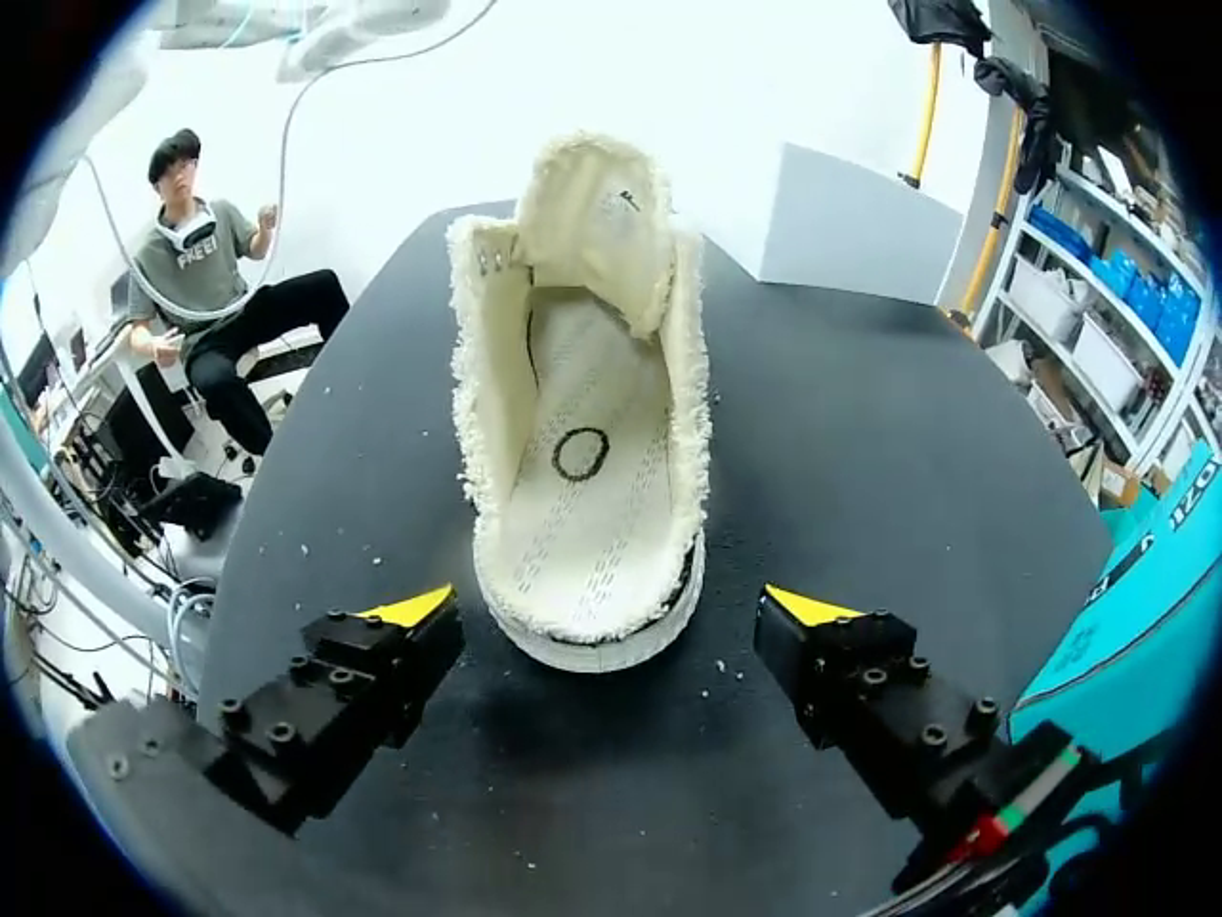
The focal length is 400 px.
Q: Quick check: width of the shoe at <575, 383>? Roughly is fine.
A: Around 0.08 m, I'd say.
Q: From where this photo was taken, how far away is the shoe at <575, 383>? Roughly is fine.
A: The camera is 0.21 m from the shoe at <575, 383>.
